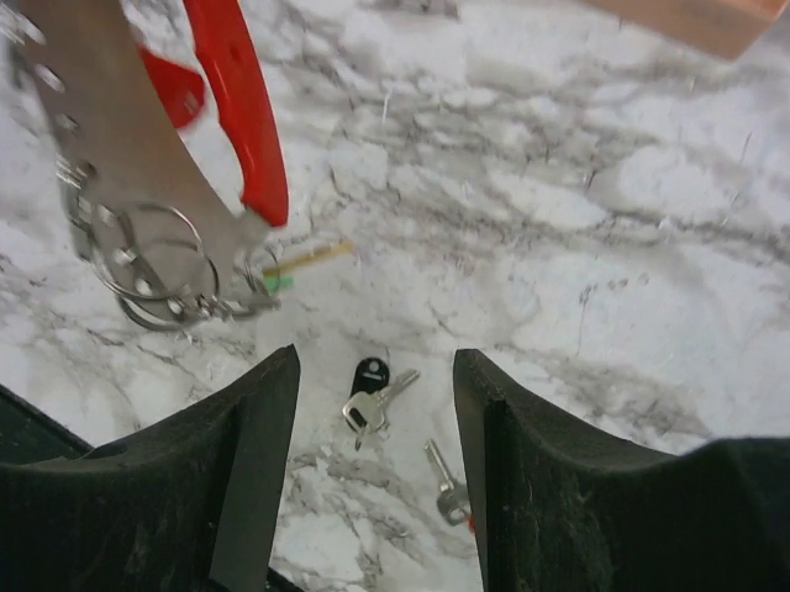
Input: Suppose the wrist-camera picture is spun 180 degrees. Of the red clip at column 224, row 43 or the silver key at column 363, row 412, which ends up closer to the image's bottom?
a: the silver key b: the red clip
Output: b
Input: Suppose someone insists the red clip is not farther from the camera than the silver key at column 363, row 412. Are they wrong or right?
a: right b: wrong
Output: a
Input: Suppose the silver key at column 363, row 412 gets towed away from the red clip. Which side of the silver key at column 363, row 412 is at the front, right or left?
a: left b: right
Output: b
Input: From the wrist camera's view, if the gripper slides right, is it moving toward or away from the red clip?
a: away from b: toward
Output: a
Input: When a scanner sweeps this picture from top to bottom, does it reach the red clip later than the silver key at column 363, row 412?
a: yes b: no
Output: b
